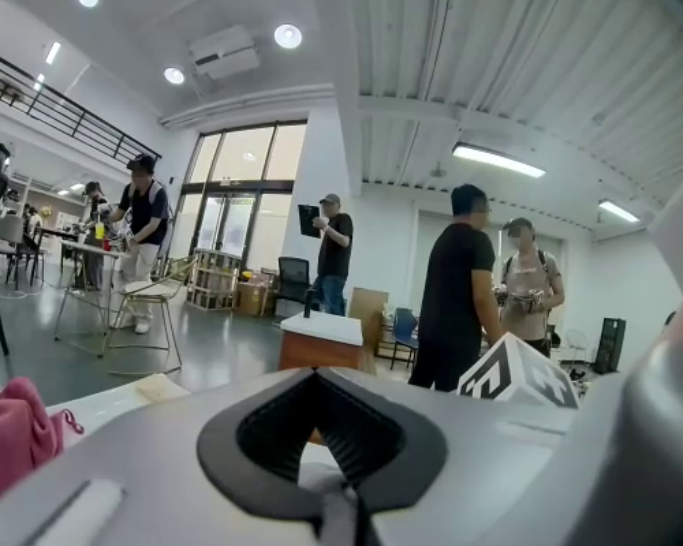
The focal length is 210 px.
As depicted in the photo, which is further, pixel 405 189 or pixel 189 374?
pixel 405 189

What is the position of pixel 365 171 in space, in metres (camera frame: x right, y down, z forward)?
(0.433, -1.711, 3.287)

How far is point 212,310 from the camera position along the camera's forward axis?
2.622 metres

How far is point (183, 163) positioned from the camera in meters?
4.129

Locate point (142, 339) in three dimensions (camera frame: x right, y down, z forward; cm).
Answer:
(-153.0, 54.3, 114.5)

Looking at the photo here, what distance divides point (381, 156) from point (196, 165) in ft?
16.182

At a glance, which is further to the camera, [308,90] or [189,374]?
[308,90]

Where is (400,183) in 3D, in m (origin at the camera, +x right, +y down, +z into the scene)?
(1.087, -1.583, 3.498)

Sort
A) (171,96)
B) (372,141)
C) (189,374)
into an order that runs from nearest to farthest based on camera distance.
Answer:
(189,374) → (372,141) → (171,96)

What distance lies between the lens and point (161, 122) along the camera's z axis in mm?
3729

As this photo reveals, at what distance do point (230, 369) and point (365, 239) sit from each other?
2964mm

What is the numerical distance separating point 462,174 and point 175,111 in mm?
7385

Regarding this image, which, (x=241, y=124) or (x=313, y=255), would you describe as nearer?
(x=313, y=255)

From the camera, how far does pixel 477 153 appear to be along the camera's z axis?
1840 millimetres

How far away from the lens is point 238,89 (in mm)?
3702

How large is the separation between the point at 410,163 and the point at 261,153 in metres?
3.439

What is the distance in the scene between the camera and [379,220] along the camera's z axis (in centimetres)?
363.9

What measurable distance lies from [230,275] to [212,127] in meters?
4.703

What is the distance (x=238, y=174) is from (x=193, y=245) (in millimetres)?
2040

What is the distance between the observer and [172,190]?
161.68 inches

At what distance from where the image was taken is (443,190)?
3474 millimetres

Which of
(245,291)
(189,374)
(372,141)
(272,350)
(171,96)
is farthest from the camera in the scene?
(171,96)

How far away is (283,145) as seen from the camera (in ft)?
13.810
